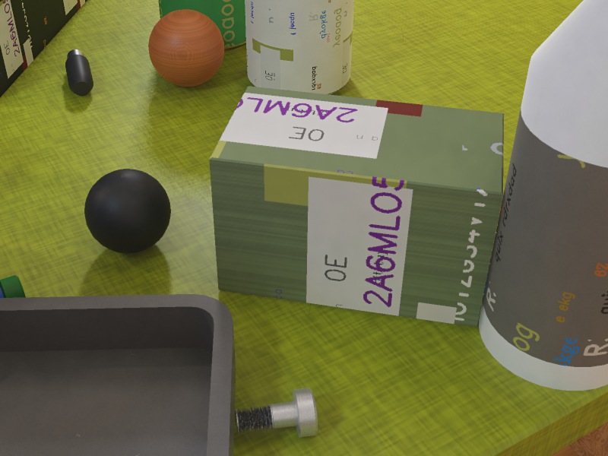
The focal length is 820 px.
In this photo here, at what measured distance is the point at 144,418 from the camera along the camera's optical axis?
338 millimetres

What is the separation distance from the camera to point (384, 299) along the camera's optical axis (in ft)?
1.263

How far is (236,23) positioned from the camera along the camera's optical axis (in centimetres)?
59.6

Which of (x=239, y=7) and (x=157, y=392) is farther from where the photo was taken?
(x=239, y=7)

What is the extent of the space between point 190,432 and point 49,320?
8.0cm

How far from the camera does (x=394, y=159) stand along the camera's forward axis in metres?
0.356

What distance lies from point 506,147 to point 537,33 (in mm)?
174

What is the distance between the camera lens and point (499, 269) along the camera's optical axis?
34.9 centimetres

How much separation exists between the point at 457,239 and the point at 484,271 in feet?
0.070

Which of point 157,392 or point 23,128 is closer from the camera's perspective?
point 157,392

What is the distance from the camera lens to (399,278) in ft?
1.232

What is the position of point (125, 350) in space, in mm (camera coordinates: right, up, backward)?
(-79, -55, -367)

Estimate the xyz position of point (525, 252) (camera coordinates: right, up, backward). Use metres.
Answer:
(0.088, -0.010, -0.328)

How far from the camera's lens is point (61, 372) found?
14.05 inches

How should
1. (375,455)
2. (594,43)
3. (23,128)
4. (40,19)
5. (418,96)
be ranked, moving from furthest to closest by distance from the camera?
(40,19)
(418,96)
(23,128)
(375,455)
(594,43)

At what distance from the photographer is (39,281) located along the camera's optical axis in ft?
1.335

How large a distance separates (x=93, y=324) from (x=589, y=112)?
219 mm
